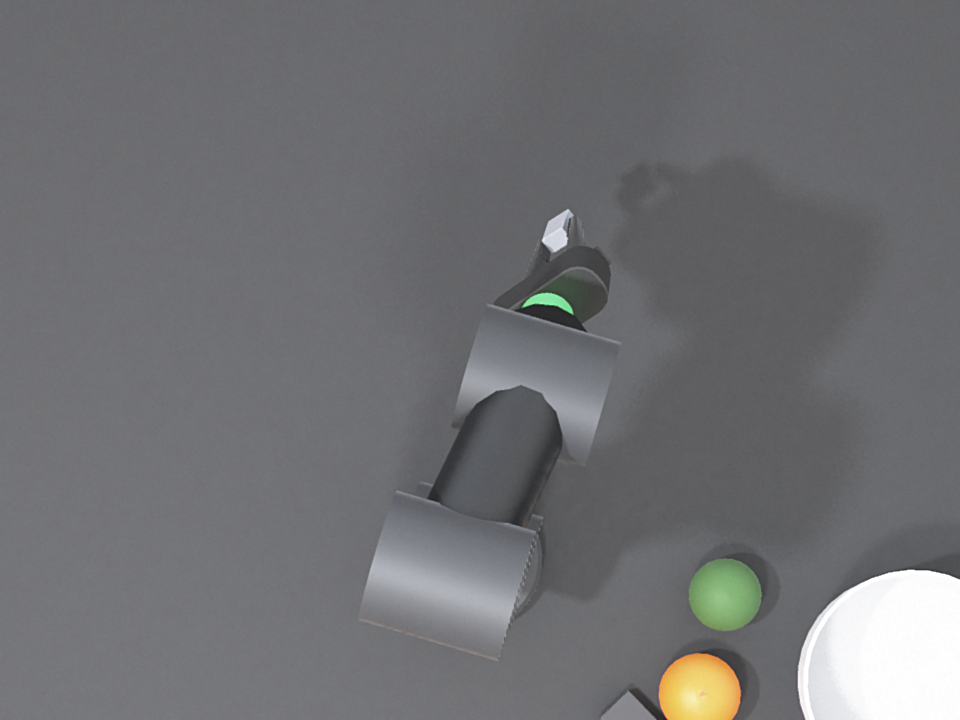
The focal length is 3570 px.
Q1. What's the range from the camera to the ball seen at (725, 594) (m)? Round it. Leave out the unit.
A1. 3.3

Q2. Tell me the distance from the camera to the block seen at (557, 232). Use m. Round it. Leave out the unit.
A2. 3.1

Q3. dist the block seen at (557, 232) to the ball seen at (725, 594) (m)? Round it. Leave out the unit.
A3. 0.4

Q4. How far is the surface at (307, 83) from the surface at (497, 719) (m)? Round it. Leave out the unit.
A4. 0.6

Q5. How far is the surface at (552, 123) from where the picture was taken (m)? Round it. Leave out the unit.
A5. 3.4

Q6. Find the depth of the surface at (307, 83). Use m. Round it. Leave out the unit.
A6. 3.4

